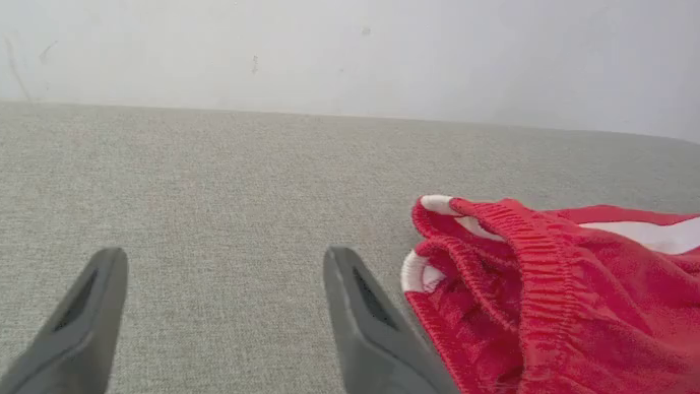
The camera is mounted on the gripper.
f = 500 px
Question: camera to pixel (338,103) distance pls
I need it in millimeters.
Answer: 656 mm

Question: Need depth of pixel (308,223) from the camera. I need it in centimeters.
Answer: 28.7 cm

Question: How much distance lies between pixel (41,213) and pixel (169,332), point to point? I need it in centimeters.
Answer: 11.0 cm

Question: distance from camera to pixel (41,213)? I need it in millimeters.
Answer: 239 mm

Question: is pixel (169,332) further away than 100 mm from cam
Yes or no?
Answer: yes

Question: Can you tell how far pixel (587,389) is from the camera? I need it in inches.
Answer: 7.8 in

